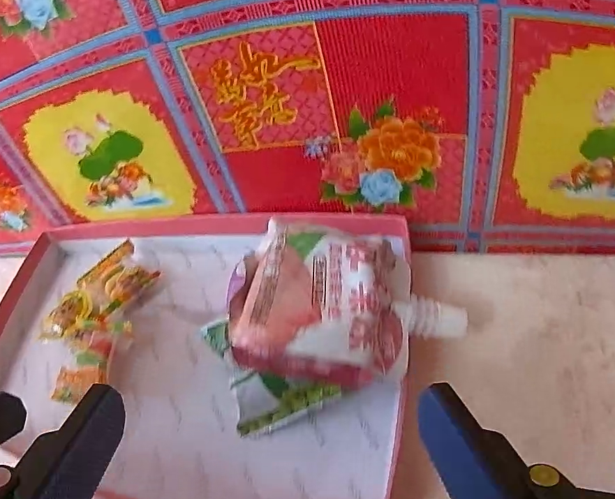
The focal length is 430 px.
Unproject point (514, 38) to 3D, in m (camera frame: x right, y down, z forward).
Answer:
(0.088, -0.089, 0.149)

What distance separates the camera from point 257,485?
183mm

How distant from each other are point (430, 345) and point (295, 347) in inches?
3.65

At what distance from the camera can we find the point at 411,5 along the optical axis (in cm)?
14.9

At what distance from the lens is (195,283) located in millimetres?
272

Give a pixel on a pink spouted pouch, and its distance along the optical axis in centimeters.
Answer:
[314, 306], 17.3 centimeters

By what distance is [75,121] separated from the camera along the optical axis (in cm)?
21.7

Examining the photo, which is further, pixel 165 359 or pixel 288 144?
pixel 165 359

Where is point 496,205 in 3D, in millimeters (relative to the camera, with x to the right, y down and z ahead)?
(107, -25, 225)

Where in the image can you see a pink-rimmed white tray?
(395, 466)

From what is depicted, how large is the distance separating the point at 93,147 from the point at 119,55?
7.2 cm

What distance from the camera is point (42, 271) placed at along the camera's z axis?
0.976 ft

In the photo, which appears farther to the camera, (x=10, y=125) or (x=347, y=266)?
(x=10, y=125)

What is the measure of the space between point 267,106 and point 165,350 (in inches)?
6.01

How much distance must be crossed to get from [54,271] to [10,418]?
0.676 ft

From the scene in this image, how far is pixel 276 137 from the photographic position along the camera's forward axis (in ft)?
0.704

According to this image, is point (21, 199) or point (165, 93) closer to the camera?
point (165, 93)

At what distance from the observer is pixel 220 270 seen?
27.5 centimetres

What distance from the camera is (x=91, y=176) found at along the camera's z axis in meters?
0.252
